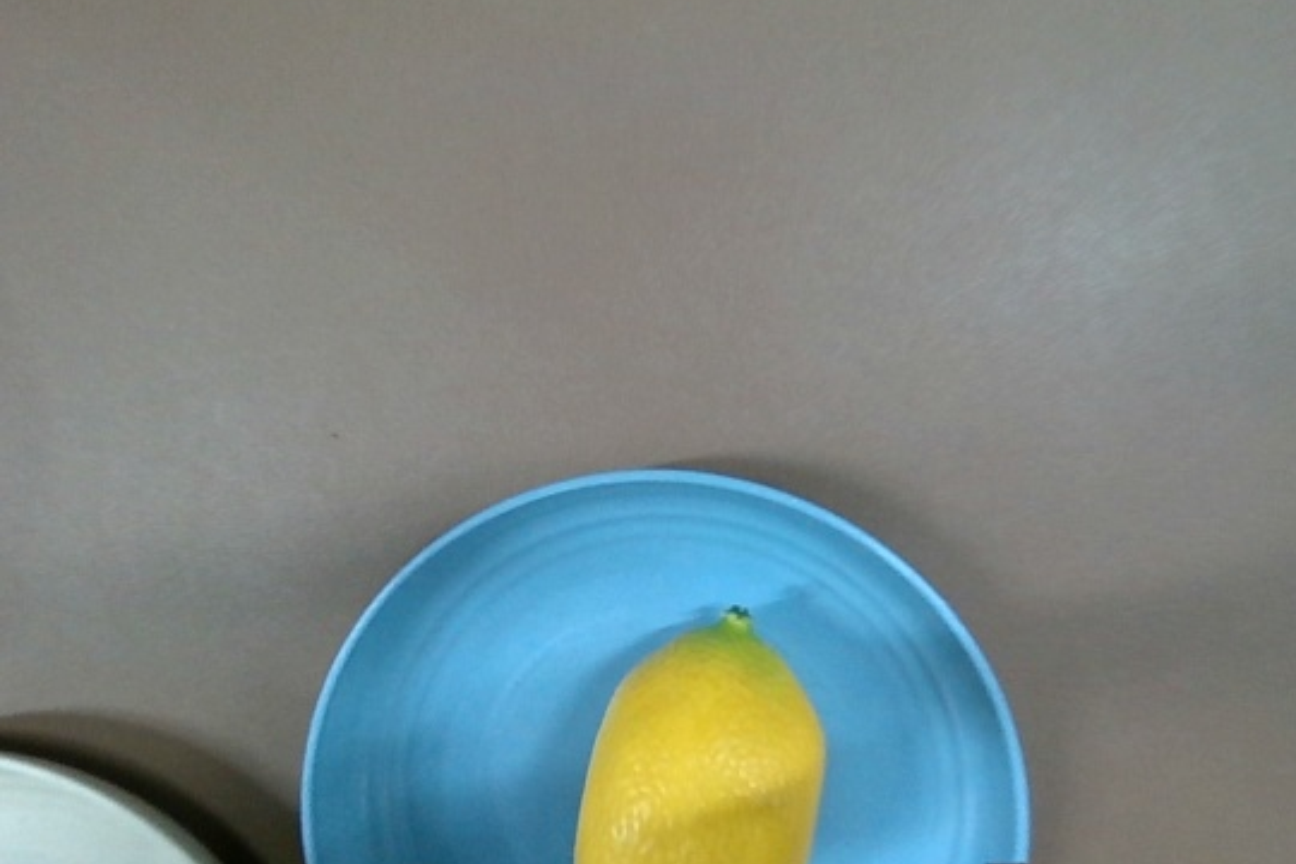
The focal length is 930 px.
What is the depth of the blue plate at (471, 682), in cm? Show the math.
True size ≈ 19.4 cm
Edges: (303, 791), (1026, 791)
Size in pixels = 1026 - 303 = 723 px
Depth = focal length × true size / size in pixels = 930 × 19.4 / 723 = 25.0 cm
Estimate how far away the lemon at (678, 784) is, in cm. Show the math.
True size ≈ 5.5 cm
Edges: (590, 769), (816, 810)
Size in pixels = √((816 - 590)² + (810 - 769)²) = 230 px
Depth = focal length × true size / size in pixels = 930 × 5.5 / 230 = 22.2 cm
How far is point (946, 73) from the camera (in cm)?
24.6
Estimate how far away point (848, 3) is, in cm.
24.4
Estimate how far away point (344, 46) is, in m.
0.250
